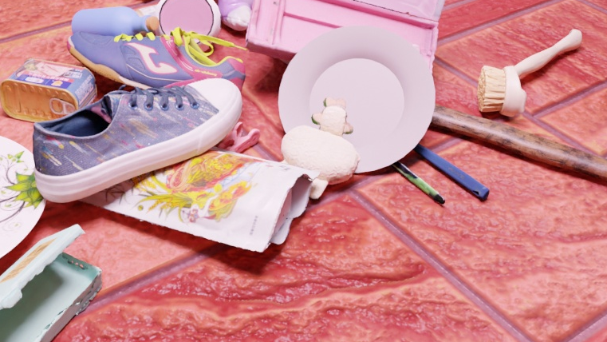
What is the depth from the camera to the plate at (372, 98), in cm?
82.6
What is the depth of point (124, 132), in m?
0.691
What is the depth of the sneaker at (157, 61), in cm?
88.5
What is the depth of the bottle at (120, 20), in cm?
95.6
